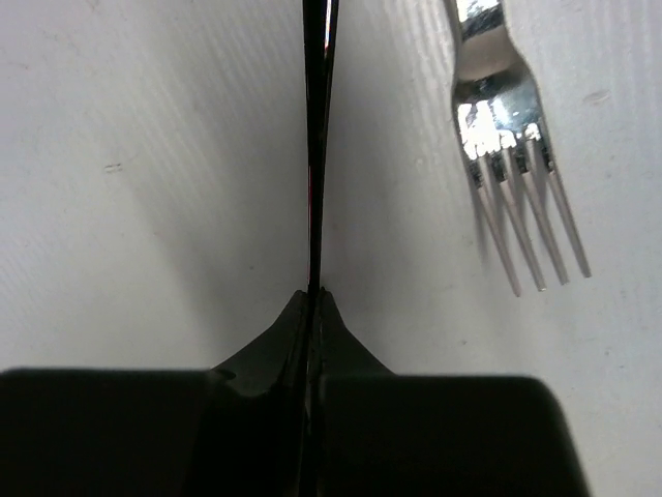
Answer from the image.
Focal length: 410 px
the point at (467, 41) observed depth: 11 cm
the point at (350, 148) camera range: 12 cm
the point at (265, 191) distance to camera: 13 cm
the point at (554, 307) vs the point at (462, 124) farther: the point at (554, 307)
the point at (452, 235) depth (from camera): 13 cm
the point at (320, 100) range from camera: 12 cm
